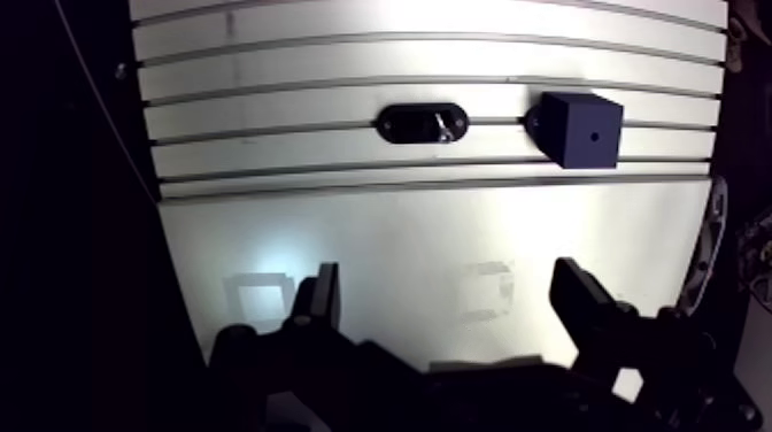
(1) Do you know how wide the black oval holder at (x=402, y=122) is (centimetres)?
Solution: 4.6 cm.
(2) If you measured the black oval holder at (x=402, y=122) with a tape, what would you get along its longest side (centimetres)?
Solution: 11.0 cm.
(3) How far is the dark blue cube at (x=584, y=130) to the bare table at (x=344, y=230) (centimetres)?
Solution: 30.7 cm.
